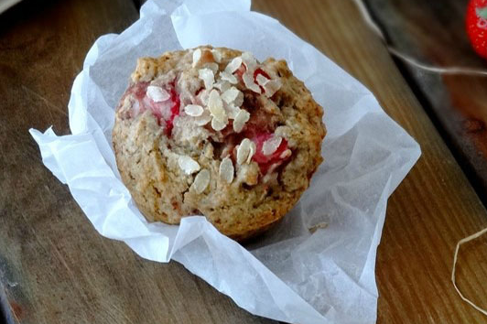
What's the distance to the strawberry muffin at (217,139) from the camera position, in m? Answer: 0.503
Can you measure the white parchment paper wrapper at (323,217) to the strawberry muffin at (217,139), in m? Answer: 0.057
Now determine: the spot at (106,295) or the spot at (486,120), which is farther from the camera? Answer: spot at (486,120)
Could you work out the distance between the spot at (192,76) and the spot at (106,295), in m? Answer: 0.082
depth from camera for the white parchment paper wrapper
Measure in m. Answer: 0.534
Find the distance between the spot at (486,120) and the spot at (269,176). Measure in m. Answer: 0.128
